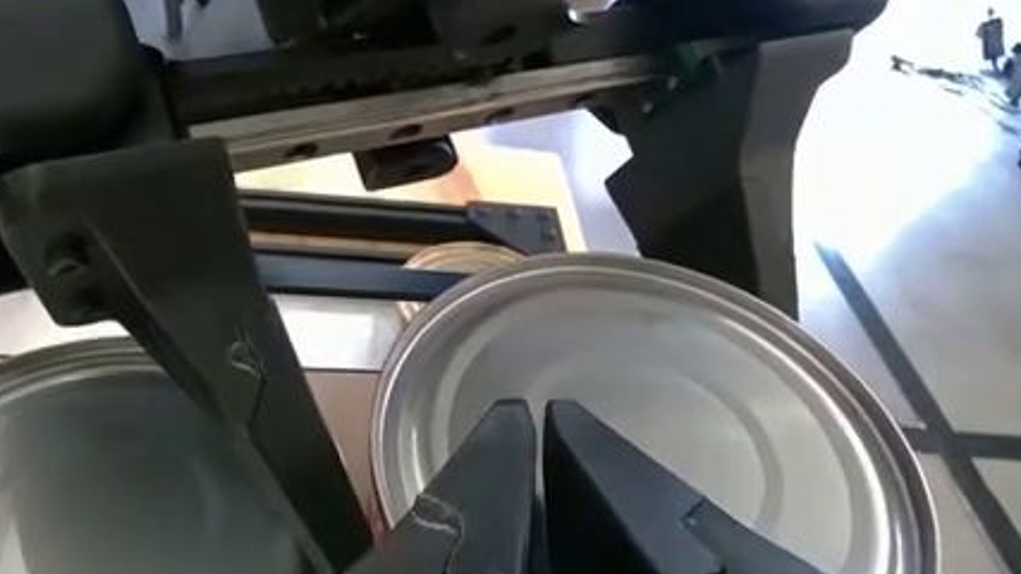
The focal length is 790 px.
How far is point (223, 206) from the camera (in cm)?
10.5
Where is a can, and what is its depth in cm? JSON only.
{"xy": [610, 333], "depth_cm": 13.1}
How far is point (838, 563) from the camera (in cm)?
10.8
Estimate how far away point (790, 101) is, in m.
0.15
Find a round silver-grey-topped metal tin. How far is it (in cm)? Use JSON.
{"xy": [53, 489], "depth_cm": 14.3}
